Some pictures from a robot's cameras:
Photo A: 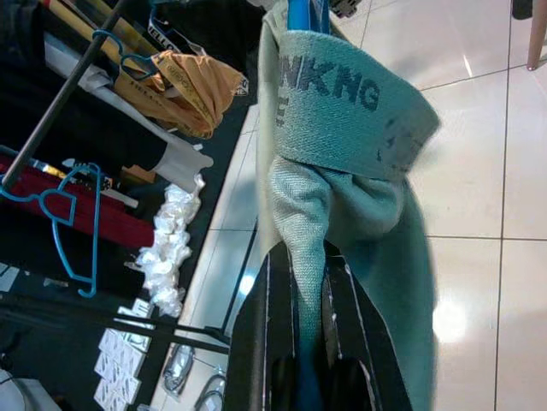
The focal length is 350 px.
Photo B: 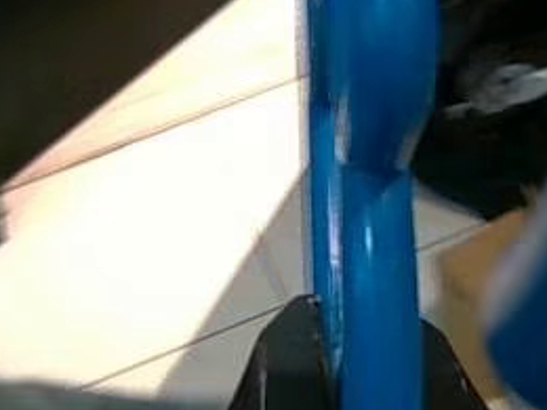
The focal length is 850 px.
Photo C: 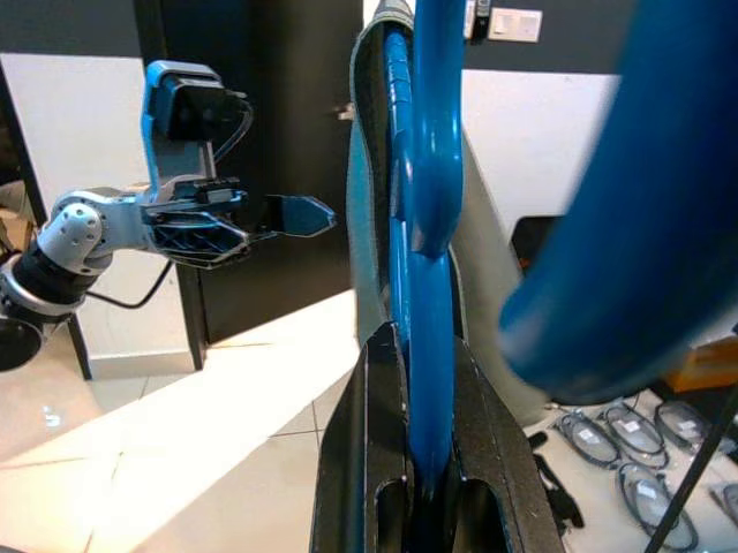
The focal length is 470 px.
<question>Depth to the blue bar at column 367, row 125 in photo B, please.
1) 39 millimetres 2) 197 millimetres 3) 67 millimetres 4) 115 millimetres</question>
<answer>3)</answer>
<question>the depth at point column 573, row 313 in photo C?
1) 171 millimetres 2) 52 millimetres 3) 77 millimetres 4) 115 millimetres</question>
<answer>3)</answer>
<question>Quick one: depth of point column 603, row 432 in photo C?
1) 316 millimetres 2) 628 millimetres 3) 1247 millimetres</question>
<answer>3)</answer>
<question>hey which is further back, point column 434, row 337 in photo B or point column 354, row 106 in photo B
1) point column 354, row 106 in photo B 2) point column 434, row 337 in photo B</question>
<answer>2)</answer>
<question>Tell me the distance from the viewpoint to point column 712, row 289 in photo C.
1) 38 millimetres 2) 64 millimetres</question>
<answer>2)</answer>
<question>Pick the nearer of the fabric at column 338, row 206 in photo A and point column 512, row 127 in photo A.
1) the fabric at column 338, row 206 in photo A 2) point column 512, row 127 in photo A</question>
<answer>1)</answer>
